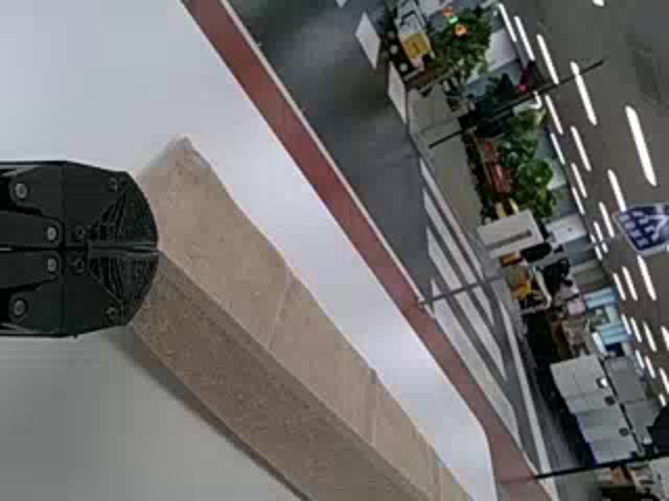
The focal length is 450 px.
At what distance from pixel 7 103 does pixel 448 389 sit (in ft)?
2.67

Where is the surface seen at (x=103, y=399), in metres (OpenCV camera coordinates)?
(-0.159, 0.103, 0.302)

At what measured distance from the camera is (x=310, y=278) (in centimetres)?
60.2

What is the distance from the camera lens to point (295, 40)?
378.5 cm

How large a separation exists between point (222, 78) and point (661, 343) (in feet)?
30.66

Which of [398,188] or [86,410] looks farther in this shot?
[398,188]

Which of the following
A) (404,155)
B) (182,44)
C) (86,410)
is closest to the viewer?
(86,410)

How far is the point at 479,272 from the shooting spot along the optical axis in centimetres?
711.1

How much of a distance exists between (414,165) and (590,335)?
5108 millimetres

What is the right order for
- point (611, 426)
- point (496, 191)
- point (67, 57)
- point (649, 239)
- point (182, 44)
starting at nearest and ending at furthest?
point (67, 57)
point (182, 44)
point (649, 239)
point (611, 426)
point (496, 191)

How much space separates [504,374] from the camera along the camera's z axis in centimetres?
586.7

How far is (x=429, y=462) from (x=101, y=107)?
55.9 cm

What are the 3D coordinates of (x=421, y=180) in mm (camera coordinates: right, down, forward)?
(1124, -918, 5995)

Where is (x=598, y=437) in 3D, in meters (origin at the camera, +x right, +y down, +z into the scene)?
(4.278, 3.038, 7.538)

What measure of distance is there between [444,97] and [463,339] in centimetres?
575.5

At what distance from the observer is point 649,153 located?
602.6 centimetres

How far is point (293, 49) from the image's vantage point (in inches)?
142.47

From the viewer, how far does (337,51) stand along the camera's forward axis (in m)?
4.89

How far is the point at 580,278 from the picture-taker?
8840 mm

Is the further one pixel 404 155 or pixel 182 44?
pixel 404 155

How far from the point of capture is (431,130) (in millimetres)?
7097

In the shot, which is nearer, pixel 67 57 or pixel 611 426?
pixel 67 57

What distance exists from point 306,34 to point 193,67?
3978mm
